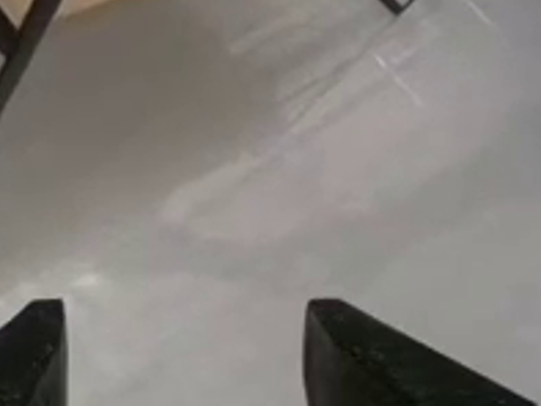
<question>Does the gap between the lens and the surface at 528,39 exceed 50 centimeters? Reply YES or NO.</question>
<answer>YES</answer>
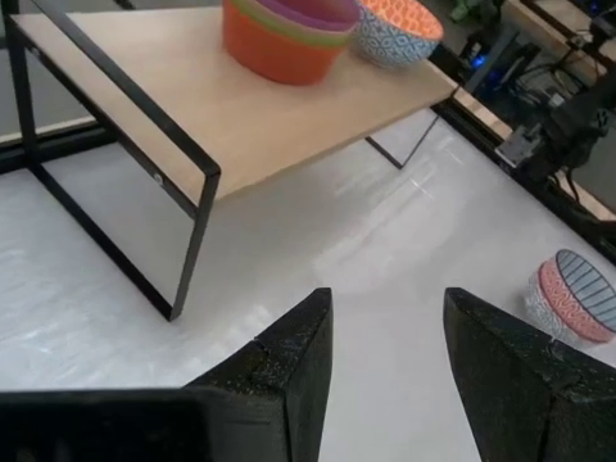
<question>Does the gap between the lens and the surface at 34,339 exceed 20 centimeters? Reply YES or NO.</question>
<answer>YES</answer>
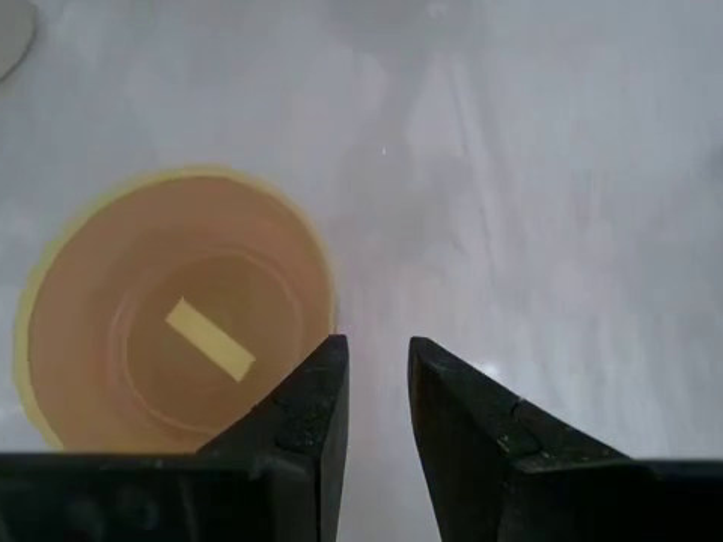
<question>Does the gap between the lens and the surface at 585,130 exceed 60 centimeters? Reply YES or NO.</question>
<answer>NO</answer>
